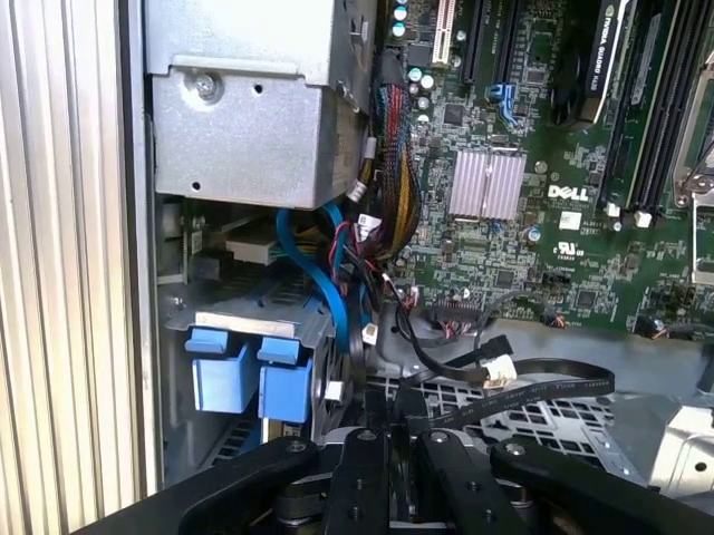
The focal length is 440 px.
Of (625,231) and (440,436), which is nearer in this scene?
(440,436)

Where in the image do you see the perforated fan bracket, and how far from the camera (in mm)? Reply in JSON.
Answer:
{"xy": [558, 418], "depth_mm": 308}

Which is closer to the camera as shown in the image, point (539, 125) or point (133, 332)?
point (133, 332)

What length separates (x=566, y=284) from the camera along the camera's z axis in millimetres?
304

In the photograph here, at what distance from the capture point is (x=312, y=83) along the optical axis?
151 millimetres

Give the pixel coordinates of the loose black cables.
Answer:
[486, 376]

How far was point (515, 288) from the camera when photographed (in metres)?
0.310

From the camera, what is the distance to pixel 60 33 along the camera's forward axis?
0.484 ft

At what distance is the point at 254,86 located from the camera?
0.508 feet

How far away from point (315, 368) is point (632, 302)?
9.35 inches

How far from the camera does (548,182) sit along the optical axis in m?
0.289

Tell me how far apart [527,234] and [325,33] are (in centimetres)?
20.2

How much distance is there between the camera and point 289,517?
0.102 meters

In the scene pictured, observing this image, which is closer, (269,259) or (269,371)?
(269,371)

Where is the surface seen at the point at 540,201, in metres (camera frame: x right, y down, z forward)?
(0.122, -0.047, 0.292)

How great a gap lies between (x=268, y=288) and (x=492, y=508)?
0.582ft

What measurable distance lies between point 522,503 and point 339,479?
42 mm

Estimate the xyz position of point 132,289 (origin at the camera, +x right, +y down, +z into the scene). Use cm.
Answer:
(-9.1, 0.7, 17.7)

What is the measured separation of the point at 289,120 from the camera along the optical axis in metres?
0.156
